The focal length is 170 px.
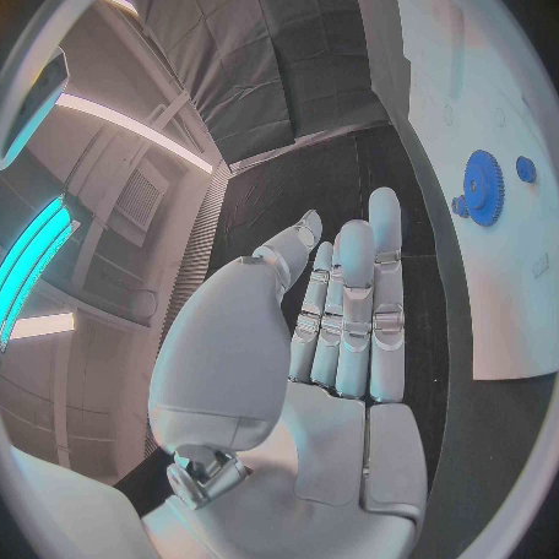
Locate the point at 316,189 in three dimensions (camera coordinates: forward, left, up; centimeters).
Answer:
(92.5, -22.1, 42.8)

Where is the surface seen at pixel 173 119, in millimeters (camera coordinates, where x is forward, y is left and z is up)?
(1797, 1593, 1954)

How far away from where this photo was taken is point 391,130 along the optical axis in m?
0.803

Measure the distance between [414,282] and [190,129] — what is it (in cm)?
319.3

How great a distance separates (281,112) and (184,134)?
2085 millimetres

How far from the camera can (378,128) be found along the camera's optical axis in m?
0.857

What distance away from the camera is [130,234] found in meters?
1.381

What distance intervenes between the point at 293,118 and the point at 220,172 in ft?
3.279

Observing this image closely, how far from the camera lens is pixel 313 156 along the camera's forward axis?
1032 mm

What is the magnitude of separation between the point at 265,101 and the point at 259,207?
609 millimetres

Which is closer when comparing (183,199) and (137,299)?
(137,299)

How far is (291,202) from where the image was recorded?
3.227 feet

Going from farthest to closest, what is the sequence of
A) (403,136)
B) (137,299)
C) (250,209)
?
(137,299) → (250,209) → (403,136)

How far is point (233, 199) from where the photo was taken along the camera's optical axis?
1305 millimetres

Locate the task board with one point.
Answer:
(495, 286)

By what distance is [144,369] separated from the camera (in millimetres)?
1161

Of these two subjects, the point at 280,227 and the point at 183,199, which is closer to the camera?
the point at 280,227

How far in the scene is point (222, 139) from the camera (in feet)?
3.795
